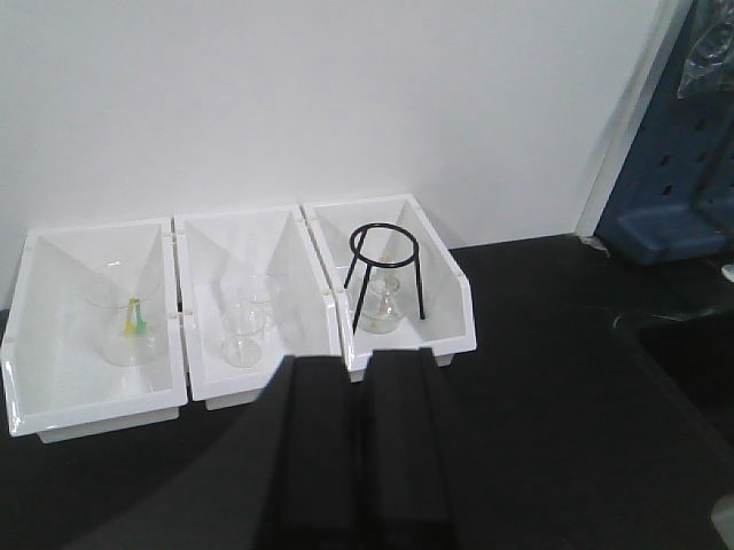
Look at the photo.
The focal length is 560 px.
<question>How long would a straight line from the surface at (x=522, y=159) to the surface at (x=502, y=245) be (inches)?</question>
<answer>Roughly 5.8 inches.</answer>
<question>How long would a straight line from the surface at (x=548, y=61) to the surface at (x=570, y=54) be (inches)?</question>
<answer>Roughly 1.2 inches.</answer>
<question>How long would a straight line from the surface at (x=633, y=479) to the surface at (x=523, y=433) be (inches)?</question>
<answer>Roughly 4.5 inches.</answer>
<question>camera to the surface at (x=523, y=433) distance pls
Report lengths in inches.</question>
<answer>Roughly 24.3 inches.</answer>
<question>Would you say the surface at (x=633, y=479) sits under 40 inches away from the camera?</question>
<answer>Yes.</answer>
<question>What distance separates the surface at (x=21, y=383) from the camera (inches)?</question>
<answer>Roughly 20.3 inches.</answer>
